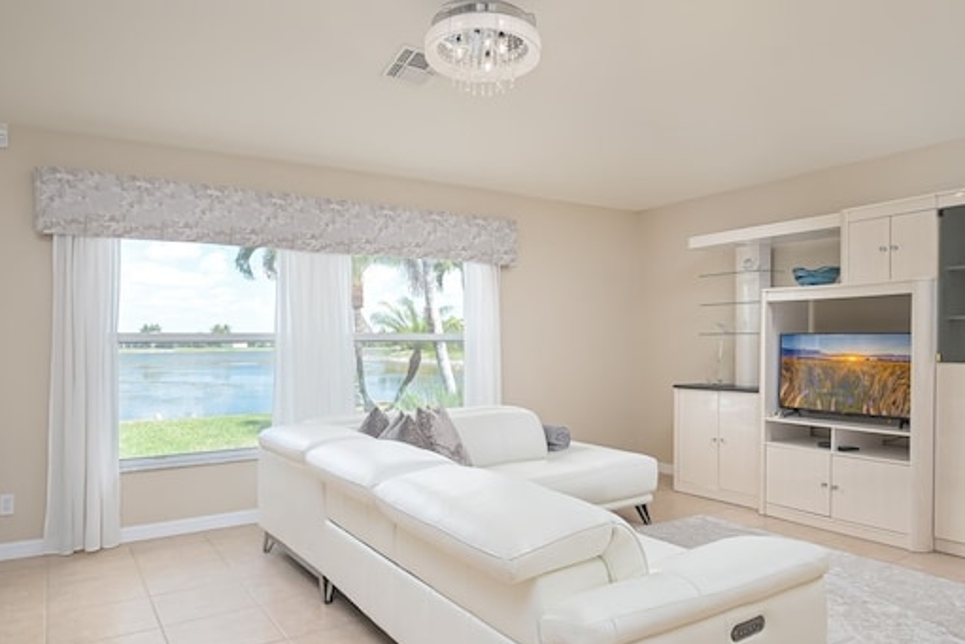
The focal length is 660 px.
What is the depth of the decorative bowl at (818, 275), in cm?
477.3
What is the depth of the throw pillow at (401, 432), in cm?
365.2
